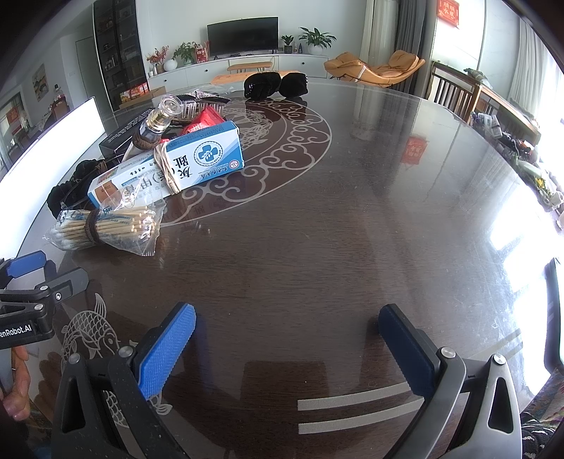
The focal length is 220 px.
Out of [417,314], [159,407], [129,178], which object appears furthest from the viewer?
[129,178]

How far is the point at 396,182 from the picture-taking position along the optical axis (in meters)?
0.186

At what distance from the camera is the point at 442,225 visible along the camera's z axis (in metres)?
0.154

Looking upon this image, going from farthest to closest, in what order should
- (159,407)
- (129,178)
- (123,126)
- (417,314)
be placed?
1. (123,126)
2. (129,178)
3. (417,314)
4. (159,407)

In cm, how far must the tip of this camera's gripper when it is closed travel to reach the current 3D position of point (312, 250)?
3.7

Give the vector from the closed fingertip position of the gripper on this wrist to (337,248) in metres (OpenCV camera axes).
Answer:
(0.034, -0.033, 0.012)

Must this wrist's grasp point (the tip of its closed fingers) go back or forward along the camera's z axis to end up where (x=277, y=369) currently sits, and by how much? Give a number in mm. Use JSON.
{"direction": "back", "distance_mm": 32}

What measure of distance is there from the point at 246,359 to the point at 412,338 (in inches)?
3.17

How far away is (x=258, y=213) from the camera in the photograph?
15.9 cm

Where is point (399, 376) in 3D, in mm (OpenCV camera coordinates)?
(63, 73, 90)

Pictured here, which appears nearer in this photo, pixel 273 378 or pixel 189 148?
pixel 273 378

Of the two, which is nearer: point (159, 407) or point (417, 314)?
point (159, 407)

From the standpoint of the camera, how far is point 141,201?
15.3 cm

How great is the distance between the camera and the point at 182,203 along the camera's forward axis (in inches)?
6.56

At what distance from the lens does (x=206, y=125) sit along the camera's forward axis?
0.221 m

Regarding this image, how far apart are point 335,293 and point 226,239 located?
80 mm

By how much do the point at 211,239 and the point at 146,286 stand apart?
0.188 ft

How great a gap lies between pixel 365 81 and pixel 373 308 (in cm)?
206.0

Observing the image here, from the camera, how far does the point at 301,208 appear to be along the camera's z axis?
16.1cm

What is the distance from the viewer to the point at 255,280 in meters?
0.127

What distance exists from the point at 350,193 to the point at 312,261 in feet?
0.246

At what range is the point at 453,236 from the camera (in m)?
0.147

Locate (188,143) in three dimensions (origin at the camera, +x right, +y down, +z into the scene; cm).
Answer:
(-7.6, -7.8, 14.6)

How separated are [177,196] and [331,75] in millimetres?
2889

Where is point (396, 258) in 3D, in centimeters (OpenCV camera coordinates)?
(7.7, 1.1, 13.6)

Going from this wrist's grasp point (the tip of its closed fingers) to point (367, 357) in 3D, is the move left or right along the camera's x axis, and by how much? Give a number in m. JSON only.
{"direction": "right", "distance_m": 0.043}

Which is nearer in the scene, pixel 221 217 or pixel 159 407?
pixel 159 407
